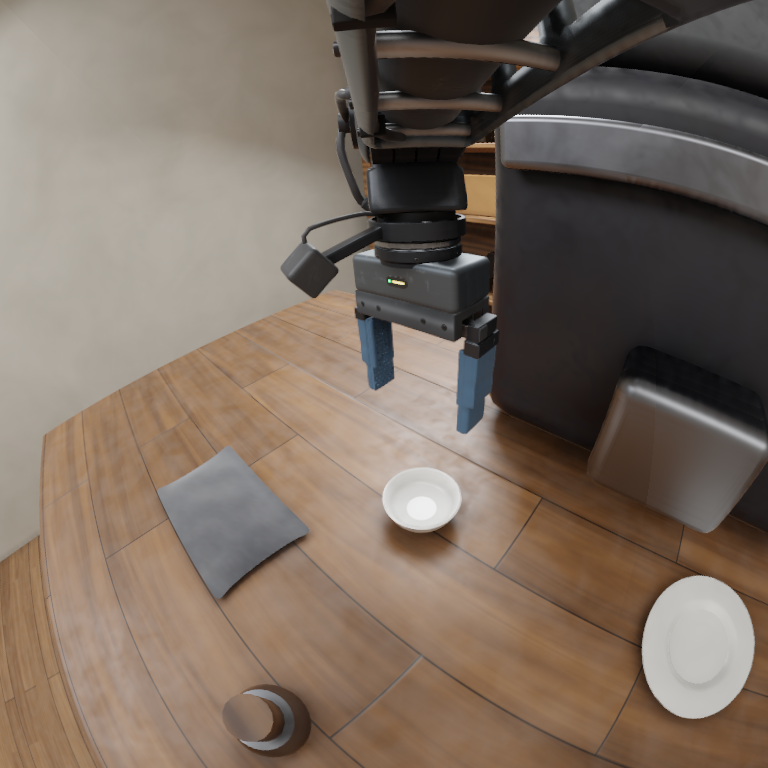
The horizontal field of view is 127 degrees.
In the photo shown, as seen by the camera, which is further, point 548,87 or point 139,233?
point 139,233

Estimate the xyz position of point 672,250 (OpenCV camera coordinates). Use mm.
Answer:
(273, -126, 230)

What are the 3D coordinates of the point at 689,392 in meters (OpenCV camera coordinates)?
(0.270, 0.008, 0.222)

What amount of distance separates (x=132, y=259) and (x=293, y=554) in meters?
1.685

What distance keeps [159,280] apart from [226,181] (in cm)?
63.7

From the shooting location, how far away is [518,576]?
1.009 ft

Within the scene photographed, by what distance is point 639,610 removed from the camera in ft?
0.781

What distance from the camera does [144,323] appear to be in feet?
4.836

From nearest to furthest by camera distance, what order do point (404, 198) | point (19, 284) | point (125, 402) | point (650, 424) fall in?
point (404, 198), point (650, 424), point (125, 402), point (19, 284)

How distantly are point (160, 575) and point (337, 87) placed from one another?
256.8cm

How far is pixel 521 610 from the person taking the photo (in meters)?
0.275

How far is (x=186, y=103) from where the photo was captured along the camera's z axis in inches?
44.70

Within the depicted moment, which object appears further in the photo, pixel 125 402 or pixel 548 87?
pixel 125 402

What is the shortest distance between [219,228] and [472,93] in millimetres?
1905

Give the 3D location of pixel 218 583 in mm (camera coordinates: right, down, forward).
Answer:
(-183, 221, 309)

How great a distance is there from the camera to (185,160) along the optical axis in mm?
1292

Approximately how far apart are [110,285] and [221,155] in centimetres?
88.2

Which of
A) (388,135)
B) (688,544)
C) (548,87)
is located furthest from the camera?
(688,544)

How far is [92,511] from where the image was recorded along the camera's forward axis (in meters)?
0.386

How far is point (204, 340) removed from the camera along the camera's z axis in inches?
69.90

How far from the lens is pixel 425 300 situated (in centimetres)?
22.4

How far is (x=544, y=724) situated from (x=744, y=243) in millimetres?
460

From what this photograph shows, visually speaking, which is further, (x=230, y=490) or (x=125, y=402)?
(x=125, y=402)
